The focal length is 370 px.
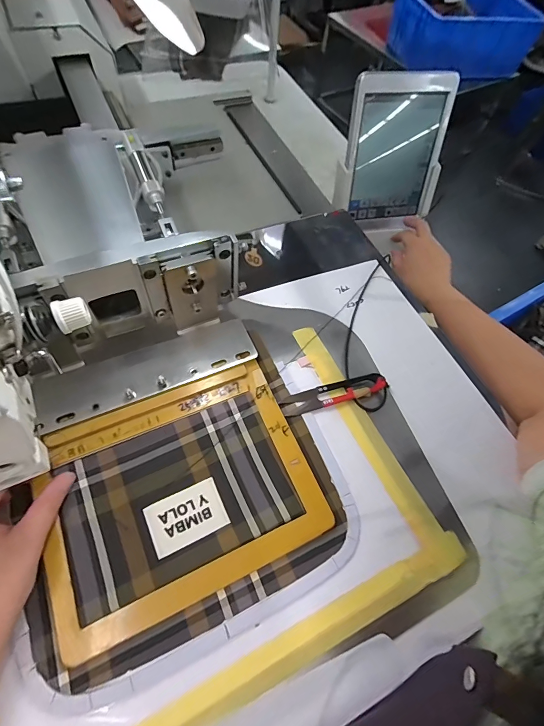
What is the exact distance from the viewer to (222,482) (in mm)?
316

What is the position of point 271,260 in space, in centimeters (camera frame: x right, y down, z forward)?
(-0.1, -13.6, 48.7)

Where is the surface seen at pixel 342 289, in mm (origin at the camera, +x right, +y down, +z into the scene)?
(84, -87, 433)

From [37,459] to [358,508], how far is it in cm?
24.4

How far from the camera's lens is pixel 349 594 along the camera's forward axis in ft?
0.925

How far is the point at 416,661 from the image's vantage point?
0.263 meters

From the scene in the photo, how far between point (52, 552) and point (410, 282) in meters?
0.513

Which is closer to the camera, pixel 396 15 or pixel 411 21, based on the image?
pixel 411 21

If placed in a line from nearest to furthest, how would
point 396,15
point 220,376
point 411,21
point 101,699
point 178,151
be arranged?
1. point 101,699
2. point 220,376
3. point 178,151
4. point 411,21
5. point 396,15

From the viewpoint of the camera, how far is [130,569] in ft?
0.912

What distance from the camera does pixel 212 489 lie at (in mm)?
312

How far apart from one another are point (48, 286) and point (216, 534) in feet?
0.746

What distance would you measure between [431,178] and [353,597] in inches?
22.68

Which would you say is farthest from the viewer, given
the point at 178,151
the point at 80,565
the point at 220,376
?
the point at 178,151

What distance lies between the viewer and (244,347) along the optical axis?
0.367 m

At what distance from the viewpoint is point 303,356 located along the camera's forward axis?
1.261ft

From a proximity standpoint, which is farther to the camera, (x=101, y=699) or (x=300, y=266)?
(x=300, y=266)

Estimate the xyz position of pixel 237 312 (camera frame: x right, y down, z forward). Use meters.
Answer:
(-0.038, -0.056, 0.404)

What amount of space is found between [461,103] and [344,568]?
7.070 ft

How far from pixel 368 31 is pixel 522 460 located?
211.4 cm

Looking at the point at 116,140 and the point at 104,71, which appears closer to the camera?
the point at 116,140

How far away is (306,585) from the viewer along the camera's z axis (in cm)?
28.4

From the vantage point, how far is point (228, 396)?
34.9 centimetres
